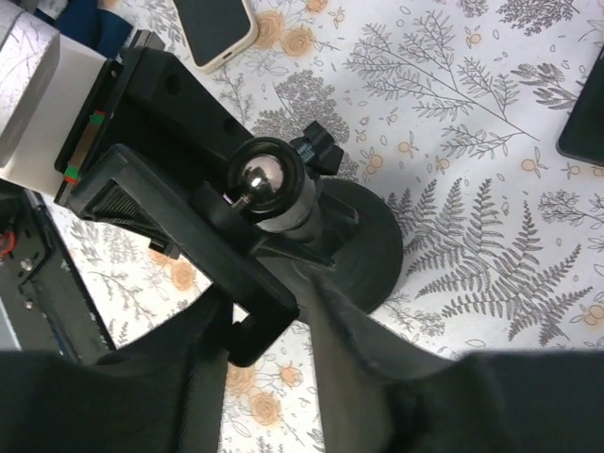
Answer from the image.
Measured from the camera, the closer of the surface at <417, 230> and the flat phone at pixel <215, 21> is the surface at <417, 230>.
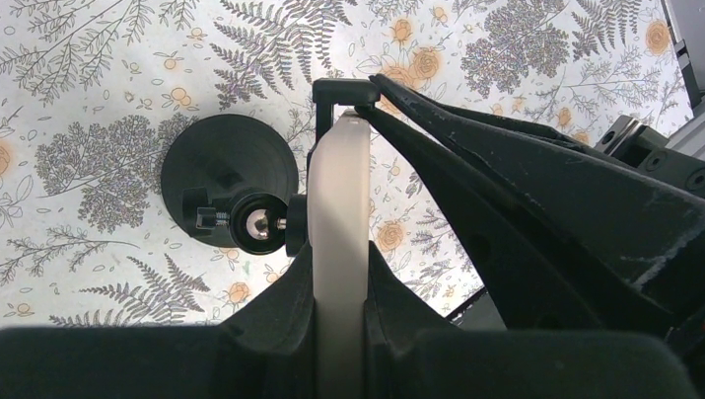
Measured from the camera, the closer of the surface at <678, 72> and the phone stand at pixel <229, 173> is the phone stand at pixel <229, 173>.
